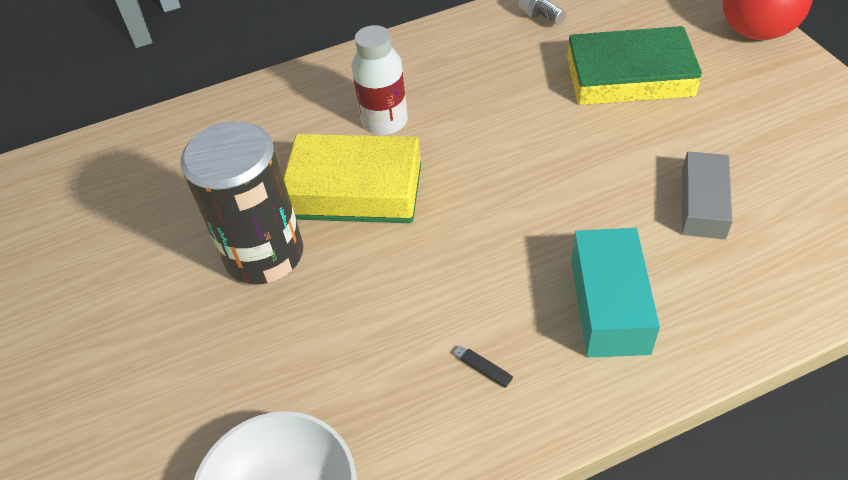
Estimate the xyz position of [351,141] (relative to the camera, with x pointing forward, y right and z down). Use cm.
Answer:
(67.6, -6.2, -8.4)

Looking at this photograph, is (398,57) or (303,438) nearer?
(303,438)

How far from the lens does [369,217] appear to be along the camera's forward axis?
65.8cm

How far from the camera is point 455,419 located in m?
0.55

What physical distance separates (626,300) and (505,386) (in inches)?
4.10

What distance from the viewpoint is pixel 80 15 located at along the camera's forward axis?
233.3 centimetres

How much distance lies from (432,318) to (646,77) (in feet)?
1.00

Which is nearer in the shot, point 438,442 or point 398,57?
point 438,442

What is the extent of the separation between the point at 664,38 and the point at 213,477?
551 millimetres

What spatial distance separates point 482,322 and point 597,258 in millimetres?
98

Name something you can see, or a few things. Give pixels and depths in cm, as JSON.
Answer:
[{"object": "block", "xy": [706, 195], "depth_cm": 62.6}, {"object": "bottle", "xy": [379, 82], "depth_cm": 67.9}]

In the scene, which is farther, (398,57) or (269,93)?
(269,93)

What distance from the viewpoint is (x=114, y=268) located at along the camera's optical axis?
65.0 cm

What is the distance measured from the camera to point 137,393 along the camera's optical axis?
576mm

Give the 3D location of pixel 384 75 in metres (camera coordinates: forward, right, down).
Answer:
(0.676, -0.034, -0.141)

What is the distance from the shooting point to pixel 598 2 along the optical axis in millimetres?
830

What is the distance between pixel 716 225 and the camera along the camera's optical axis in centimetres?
61.5

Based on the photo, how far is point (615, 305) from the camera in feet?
1.81
